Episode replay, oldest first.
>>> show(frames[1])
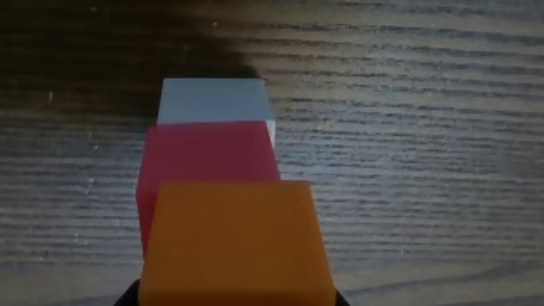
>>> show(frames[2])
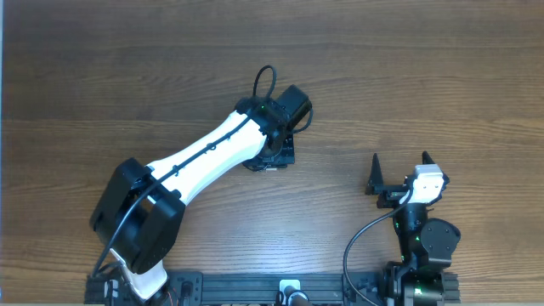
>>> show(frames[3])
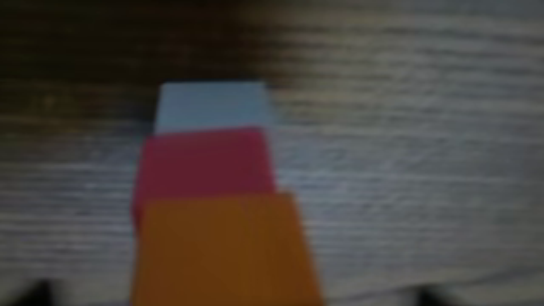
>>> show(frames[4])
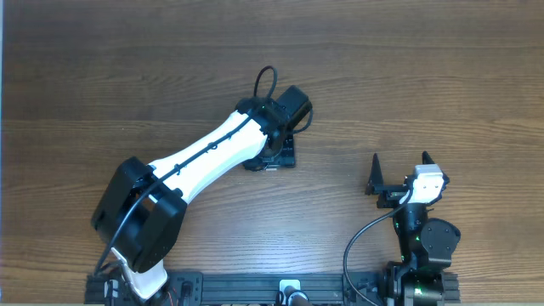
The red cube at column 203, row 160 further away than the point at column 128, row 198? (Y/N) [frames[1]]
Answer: N
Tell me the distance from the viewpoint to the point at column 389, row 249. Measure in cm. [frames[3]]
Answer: ~17.0 centimeters
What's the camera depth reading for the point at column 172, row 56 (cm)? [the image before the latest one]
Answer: ~13.4 centimeters
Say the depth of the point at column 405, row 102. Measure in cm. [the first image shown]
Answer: ~15.1 centimeters
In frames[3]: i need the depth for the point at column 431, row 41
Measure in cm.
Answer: ~14.1 centimeters
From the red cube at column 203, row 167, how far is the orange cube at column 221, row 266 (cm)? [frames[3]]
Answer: ~2.7 centimeters
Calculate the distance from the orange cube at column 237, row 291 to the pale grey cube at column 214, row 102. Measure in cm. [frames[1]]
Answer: ~6.1 centimeters
